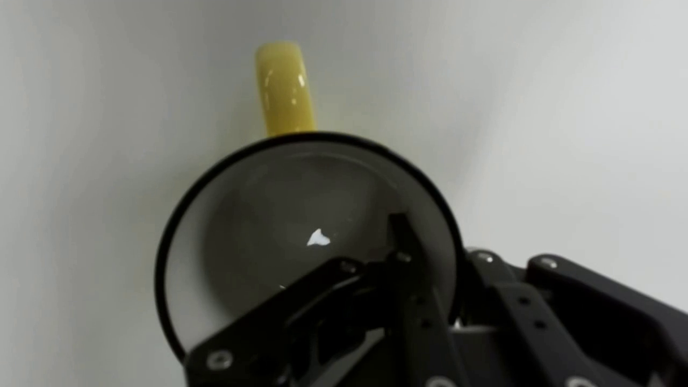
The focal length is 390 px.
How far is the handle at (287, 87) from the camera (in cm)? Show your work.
Physical size ≈ 2.2 cm
Endpoints: (259, 92), (307, 84)
Size in pixels = √((307 − 259)² + (92 − 84)²) = 49 px
Depth = focal length × physical size / size in pixels = 390 × 2.2 / 49 = 17.5 cm
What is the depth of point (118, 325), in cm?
20.3
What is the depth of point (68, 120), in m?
0.180
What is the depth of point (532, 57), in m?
0.198
